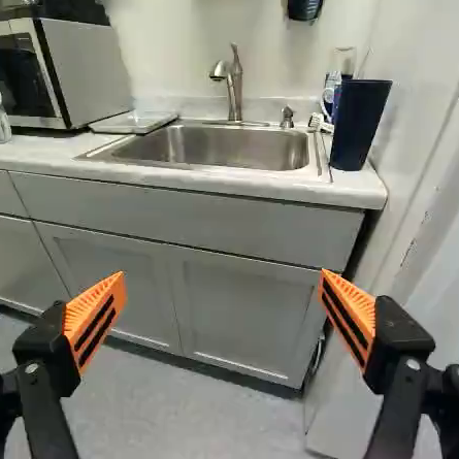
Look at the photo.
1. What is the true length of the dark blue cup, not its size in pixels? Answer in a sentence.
The span of the dark blue cup along its longest direction is 17.1 centimeters.
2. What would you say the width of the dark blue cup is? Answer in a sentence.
The dark blue cup measures 7.7 centimeters across.
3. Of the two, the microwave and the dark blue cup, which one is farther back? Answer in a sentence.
Between the dark blue cup and the microwave, the one that lies farther from the camera is the microwave.
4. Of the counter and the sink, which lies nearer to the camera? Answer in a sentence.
When the counter and the sink are compared by distance to the camera, the closer is the counter.
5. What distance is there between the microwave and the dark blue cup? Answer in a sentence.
A string stretched from the microwave to the dark blue cup would measure 83.9 centimeters.
